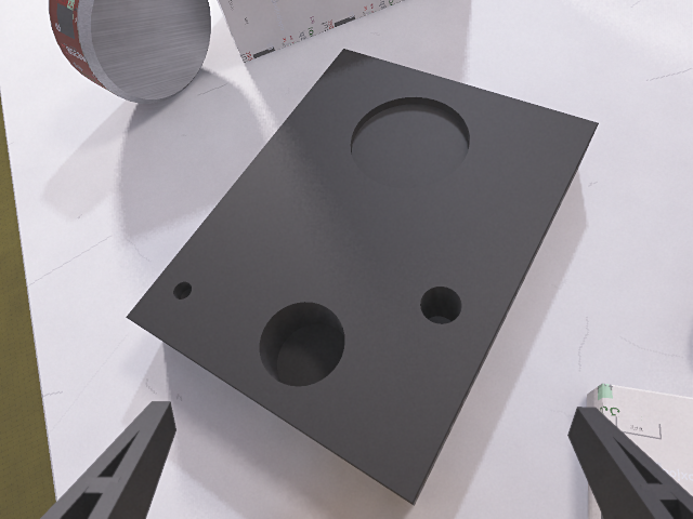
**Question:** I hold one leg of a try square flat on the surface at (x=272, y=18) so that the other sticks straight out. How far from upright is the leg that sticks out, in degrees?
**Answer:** 90 deg

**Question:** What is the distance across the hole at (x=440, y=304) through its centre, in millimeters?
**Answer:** 15 mm

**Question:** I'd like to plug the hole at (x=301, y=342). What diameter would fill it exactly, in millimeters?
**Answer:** 33 mm

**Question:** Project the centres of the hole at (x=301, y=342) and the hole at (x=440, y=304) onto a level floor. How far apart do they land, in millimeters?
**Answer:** 55 mm

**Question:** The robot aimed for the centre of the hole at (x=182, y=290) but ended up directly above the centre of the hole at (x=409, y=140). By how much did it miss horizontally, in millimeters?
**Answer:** 120 mm

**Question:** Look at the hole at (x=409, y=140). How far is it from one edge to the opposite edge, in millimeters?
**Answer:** 55 mm

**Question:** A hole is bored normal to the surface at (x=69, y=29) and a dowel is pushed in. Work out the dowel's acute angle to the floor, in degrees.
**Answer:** 31 deg

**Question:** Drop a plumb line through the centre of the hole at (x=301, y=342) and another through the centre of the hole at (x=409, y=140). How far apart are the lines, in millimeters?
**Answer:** 105 mm

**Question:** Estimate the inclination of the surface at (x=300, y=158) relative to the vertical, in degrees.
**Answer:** 90 deg

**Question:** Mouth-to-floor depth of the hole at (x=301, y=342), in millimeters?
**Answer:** 25 mm

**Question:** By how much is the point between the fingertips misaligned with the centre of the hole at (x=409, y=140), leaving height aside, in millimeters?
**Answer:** 133 mm

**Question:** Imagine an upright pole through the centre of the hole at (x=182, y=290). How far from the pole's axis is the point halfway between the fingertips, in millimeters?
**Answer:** 104 mm

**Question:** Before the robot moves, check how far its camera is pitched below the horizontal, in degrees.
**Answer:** 61 deg

